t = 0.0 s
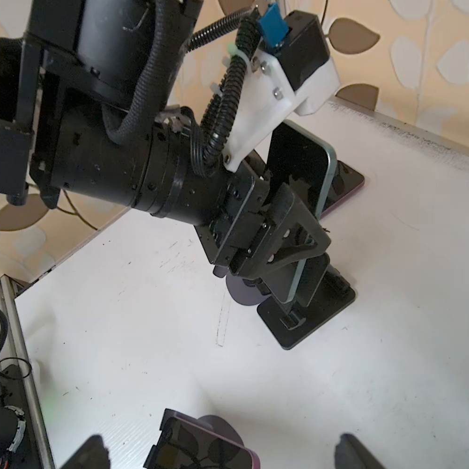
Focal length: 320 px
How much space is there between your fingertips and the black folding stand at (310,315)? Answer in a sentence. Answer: Right now, the black folding stand at (310,315) is 32.9 cm from the gripper tips.
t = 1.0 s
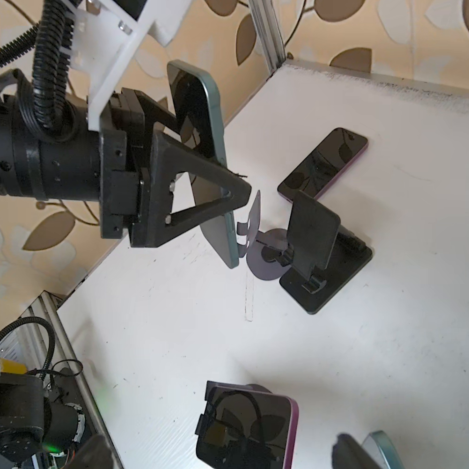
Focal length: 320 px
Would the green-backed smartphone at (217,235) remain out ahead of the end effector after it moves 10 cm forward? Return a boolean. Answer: true
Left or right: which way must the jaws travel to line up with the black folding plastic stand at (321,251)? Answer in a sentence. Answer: The lateral correction needed for the black folding plastic stand at (321,251) is to the right.
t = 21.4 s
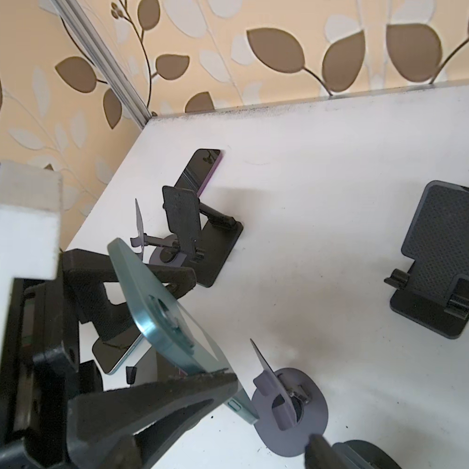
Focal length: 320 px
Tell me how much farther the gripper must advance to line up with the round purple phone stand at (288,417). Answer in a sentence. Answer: The gripper's remaining advance to be level with the round purple phone stand at (288,417) is 17.8 cm.
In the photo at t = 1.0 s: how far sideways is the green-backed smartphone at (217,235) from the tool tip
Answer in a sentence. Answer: The left/right gap between the gripper fingers and the green-backed smartphone at (217,235) measures 0.2 cm to the left.
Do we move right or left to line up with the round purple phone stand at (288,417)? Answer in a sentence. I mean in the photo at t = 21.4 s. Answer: The round purple phone stand at (288,417) lies to the gripper's right.
